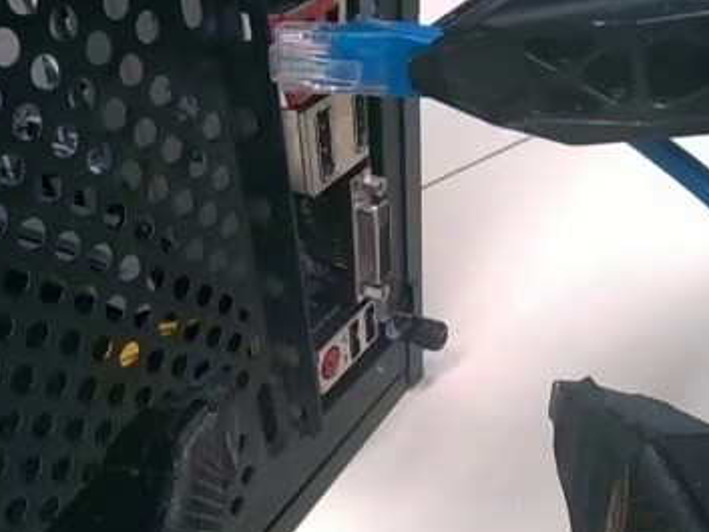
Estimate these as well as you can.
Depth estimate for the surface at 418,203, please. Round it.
about 23 centimeters
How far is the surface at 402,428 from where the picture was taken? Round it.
about 25 centimeters
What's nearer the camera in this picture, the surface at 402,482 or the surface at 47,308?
the surface at 47,308
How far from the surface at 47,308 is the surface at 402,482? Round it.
about 14 centimeters
